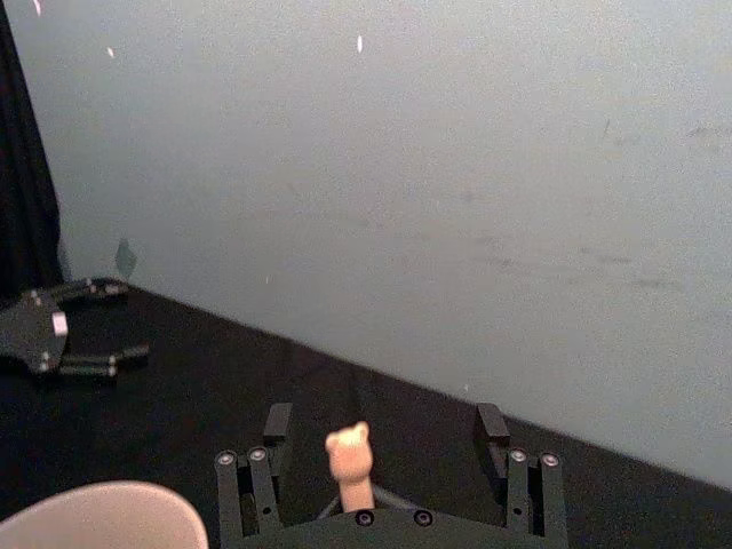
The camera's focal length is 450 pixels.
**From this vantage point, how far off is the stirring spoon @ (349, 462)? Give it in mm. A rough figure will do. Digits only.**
190

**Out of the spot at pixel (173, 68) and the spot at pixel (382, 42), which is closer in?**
spot at pixel (382, 42)

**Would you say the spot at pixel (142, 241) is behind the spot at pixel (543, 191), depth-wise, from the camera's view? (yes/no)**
Yes

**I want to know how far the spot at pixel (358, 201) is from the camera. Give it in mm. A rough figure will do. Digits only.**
503

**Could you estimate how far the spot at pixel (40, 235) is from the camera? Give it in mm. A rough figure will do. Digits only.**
853

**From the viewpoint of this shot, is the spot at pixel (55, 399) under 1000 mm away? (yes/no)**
Yes

